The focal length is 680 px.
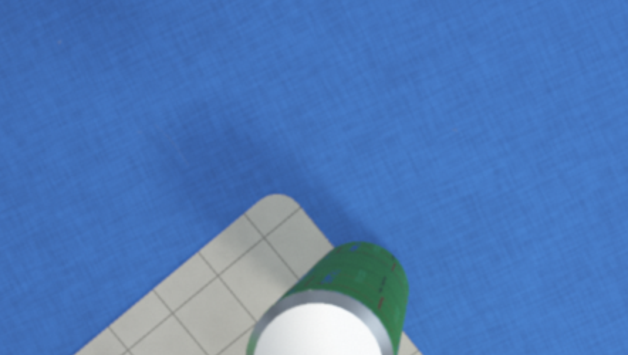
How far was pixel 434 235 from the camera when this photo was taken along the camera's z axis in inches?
14.23

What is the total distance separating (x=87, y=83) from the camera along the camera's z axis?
1.286ft

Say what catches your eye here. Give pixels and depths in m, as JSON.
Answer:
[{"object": "can", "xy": [331, 342], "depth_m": 0.234}]

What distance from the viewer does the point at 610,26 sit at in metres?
0.340

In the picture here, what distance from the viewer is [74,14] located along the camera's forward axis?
1.284 feet

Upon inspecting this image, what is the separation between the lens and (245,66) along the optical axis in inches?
14.80

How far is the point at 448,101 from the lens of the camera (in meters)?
0.357

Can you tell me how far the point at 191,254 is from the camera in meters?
0.386
